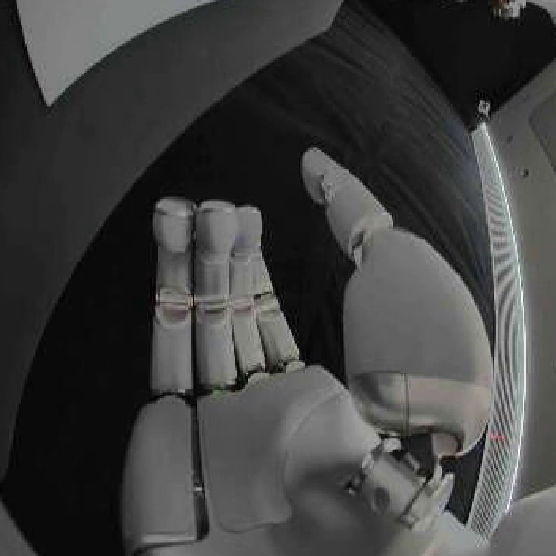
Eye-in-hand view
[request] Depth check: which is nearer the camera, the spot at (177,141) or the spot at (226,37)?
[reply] The spot at (226,37)
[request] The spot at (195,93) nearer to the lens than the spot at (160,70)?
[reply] No
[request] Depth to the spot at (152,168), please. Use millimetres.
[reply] About 284 millimetres
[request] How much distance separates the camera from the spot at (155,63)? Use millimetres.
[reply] About 166 millimetres
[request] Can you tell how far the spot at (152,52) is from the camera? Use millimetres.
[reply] About 151 millimetres
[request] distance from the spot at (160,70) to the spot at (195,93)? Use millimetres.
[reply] About 99 millimetres
